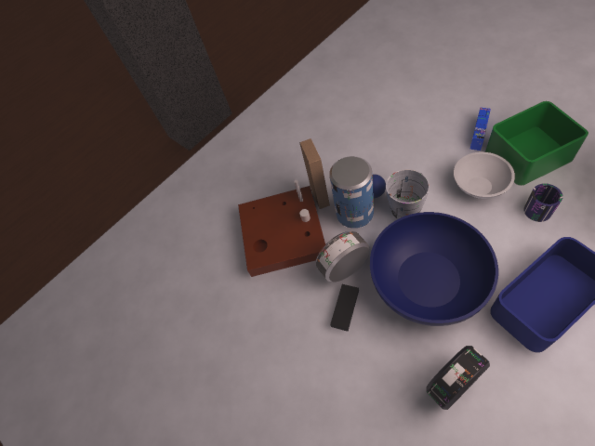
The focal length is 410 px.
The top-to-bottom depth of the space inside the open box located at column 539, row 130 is 59 mm.
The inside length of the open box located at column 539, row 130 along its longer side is 109 mm.
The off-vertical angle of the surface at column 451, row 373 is 72 deg.
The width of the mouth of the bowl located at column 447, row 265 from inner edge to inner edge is 171 mm.
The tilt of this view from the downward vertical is 33 deg.
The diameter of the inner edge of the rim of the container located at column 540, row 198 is 36 mm.
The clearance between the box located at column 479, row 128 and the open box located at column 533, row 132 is 8 mm.
